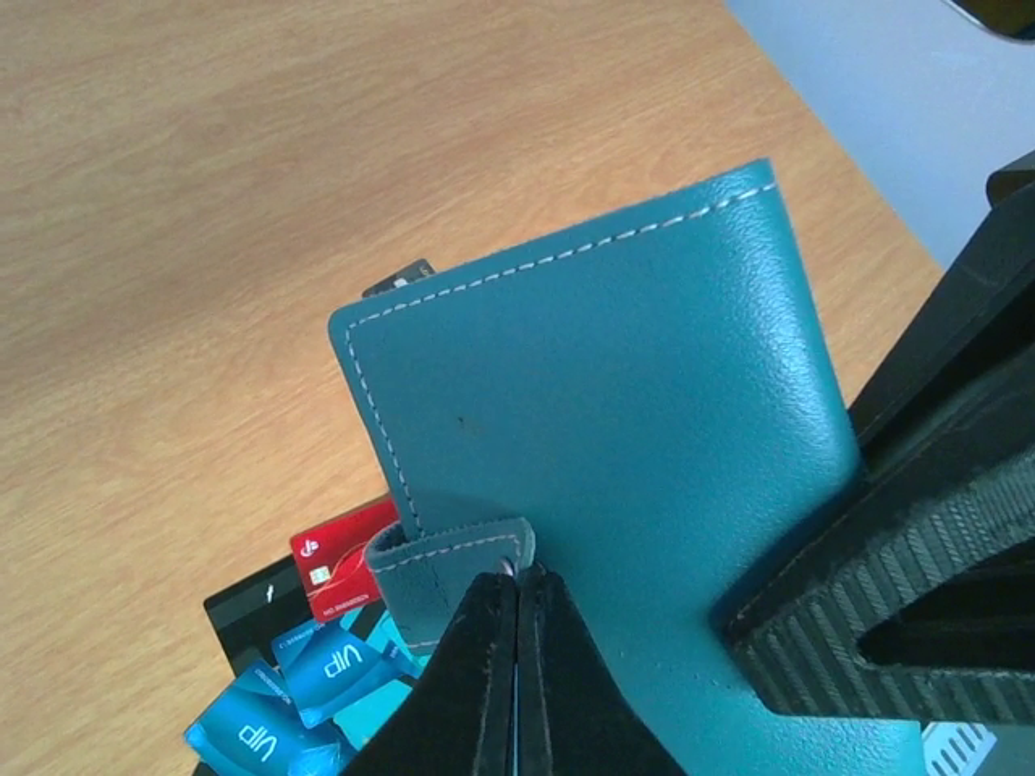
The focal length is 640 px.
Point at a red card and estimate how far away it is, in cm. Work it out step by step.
Position in the image: (340, 582)
Edges: (335, 517), (371, 600)
Size in pixels = sqrt((371 - 335)^2 + (600 - 517)^2) = 90 px
Physical size ≈ 5.5 cm
Distance = focal length * physical size / size in pixels = 640 * 5.5 / 90 = 39.1 cm
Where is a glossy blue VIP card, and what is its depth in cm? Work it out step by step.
Position in the image: (340, 662)
Edges: (328, 623), (362, 697)
Size in pixels = sqrt((362 - 328)^2 + (697 - 623)^2) = 81 px
Physical size ≈ 4.6 cm
Distance = focal length * physical size / size in pixels = 640 * 4.6 / 81 = 36.3 cm
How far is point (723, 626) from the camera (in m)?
0.091
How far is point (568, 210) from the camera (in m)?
0.508
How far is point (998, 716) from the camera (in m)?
0.078
